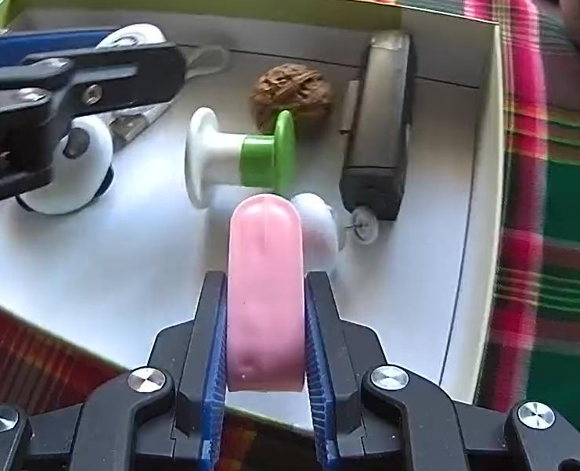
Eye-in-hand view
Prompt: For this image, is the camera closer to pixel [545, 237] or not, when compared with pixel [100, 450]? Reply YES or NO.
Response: NO

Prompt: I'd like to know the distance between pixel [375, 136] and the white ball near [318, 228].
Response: Approximately 3.5 centimetres

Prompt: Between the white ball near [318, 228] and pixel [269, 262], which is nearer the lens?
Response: Pixel [269, 262]

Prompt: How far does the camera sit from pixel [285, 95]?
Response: Approximately 16.0 centimetres

